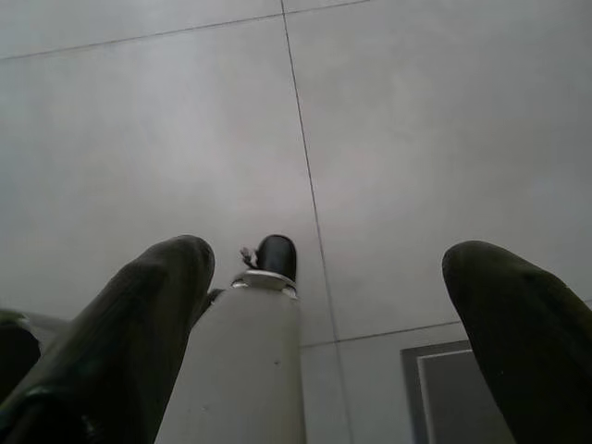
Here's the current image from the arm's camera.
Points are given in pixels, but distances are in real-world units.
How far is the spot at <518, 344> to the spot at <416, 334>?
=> 61.1 cm
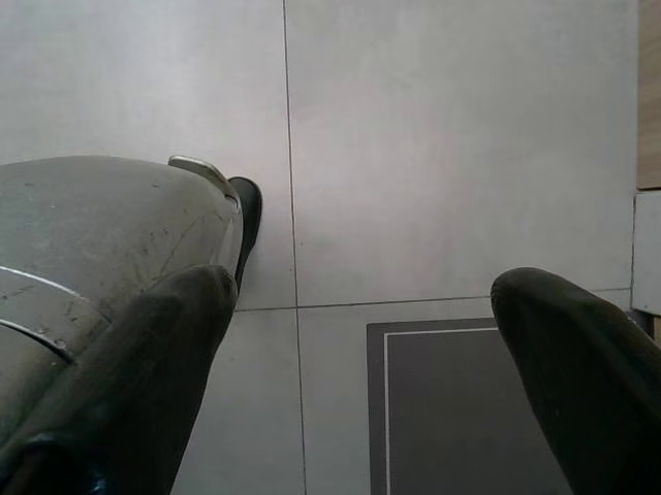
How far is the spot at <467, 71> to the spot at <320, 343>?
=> 45.1 cm
